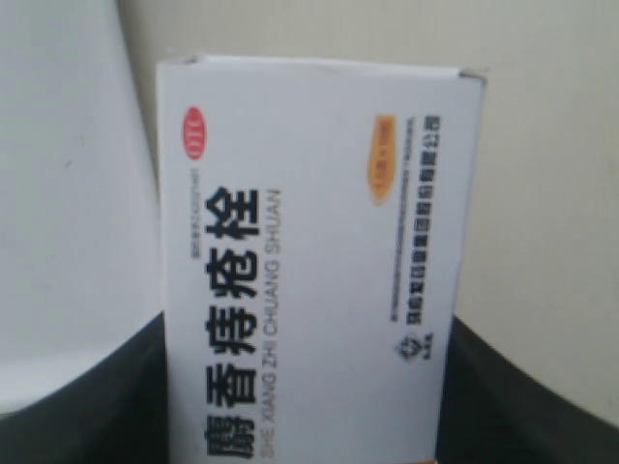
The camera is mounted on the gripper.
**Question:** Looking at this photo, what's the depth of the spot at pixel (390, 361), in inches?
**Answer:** Roughly 3.5in.

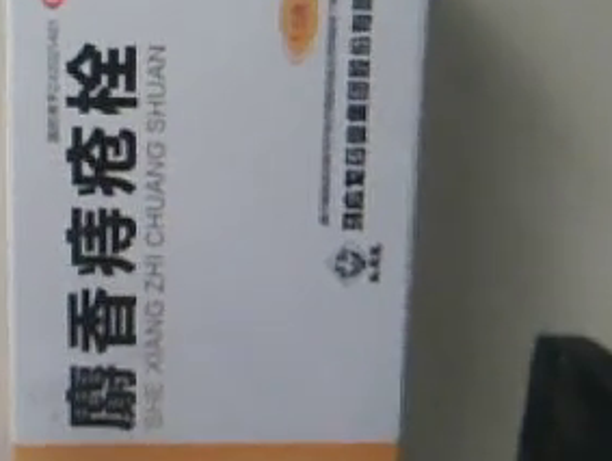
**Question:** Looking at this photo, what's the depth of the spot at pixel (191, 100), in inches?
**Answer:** Roughly 5.7in.

